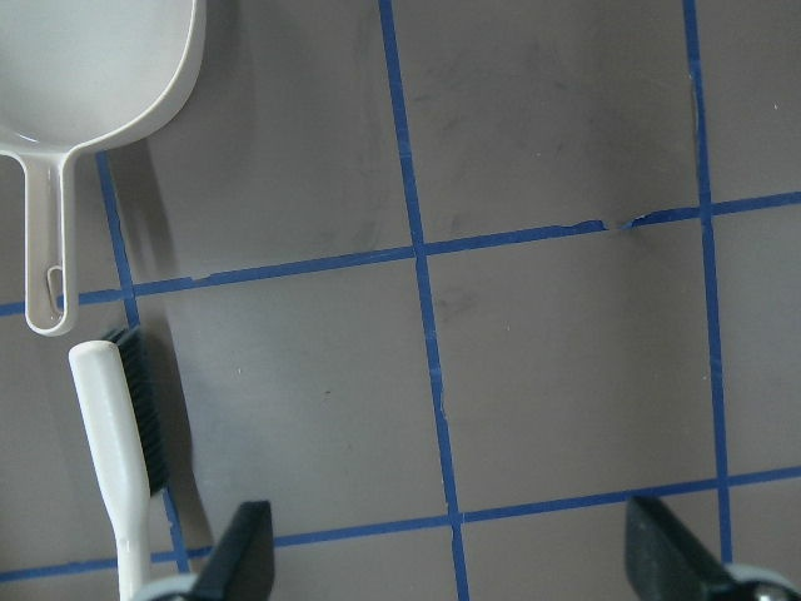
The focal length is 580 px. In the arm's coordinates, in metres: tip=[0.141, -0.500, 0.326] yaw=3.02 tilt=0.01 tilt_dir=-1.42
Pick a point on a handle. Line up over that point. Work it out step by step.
Handle: at (51, 282)
Spot straight below the gripper: (420, 338)
Error right in the picture ≈ -0.270 m
Error up in the picture ≈ 0.054 m
Picture right, in the arm's axes = (cos(yaw), sin(yaw)) = (cos(3.02), sin(3.02)) = (-0.993, 0.121)
Picture up, in the arm's axes = (-sin(yaw), cos(yaw)) = (-0.121, -0.993)
Move = error right · picture right + error up · picture up = -0.270 · (-0.993, 0.121) + 0.054 · (-0.121, -0.993) = (0.262, -0.086) m
Target = tip + move = (0.141, -0.500) + (0.262, -0.086) = (0.403, -0.586) m
Distance to move = √(0.262² + (-0.086)²) = 0.276 m
Already lined up (within 0.02 m)? 0.276 ≥ 0.02, so no
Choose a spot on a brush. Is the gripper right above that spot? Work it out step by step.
Brush: at (109, 368)
Spot straight below the gripper: (420, 338)
Error right in the picture ≈ -0.235 m
Error up in the picture ≈ -0.013 m
Picture right, in the arm's axes = (cos(yaw), sin(yaw)) = (cos(3.02), sin(3.02)) = (-0.993, 0.121)
Picture up, in the arm's axes = (-sin(yaw), cos(yaw)) = (-0.121, -0.993)
Move = error right · picture right + error up · picture up = -0.235 · (-0.993, 0.121) + (-0.013) · (-0.121, -0.993) = (0.235, -0.016) m
Target = tip + move = (0.141, -0.500) + (0.235, -0.016) = (0.376, -0.516) m
Distance to move = √(0.235² + (-0.016)²) = 0.236 m
Lined up (within 0.02 m)? 0.236 ≥ 0.02, so no
